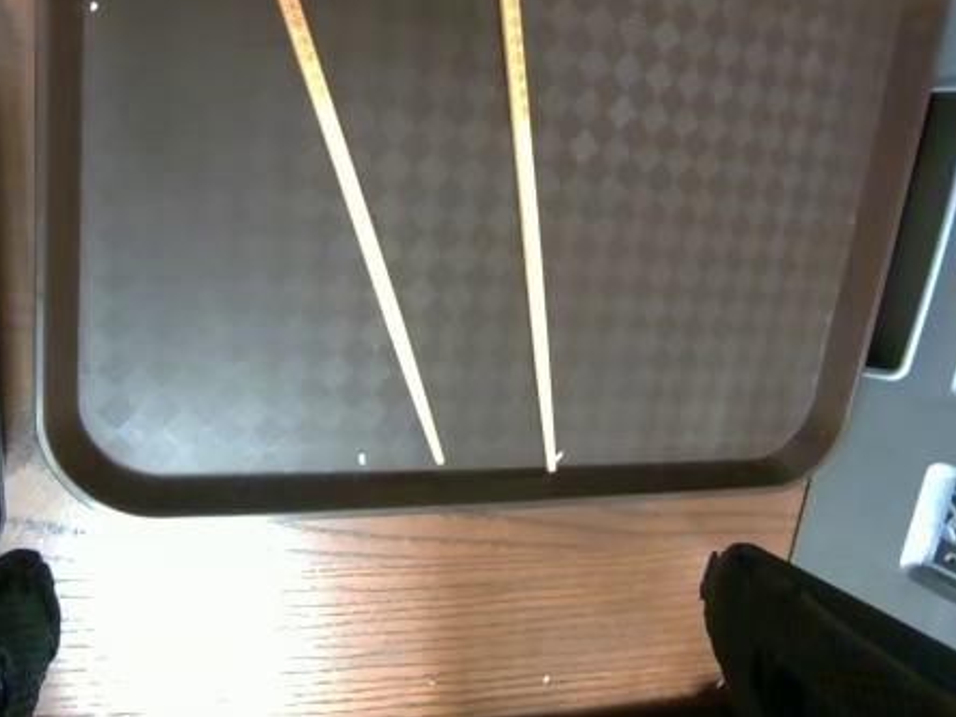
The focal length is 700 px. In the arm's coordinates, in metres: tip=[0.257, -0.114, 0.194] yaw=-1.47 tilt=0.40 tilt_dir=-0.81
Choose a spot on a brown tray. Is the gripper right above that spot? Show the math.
Brown tray: at (730, 65)
Where the gripper would land: (214, 319)
Error right in the picture: about 0.239 m
Error up in the picture: about 0.110 m
Picture right, in the arm's axes = (cos(yaw), sin(yaw)) = (cos(-1.47), sin(-1.47)) = (0.101, -0.995)
Picture up, in the arm's axes = (-sin(yaw), cos(yaw)) = (0.995, 0.101)
Move = error right * picture right + error up * picture up = 0.239 * (0.101, -0.995) + 0.110 * (0.995, 0.101) = (0.134, -0.227) m
Goal = tip + move = (0.257, -0.114) + (0.134, -0.227) = (0.391, -0.341) m
Distance to move = sqrt(0.134^2 + (-0.227)^2) = 0.264 m
Lined up (within 0.02 m)? 0.264 >= 0.02, so no
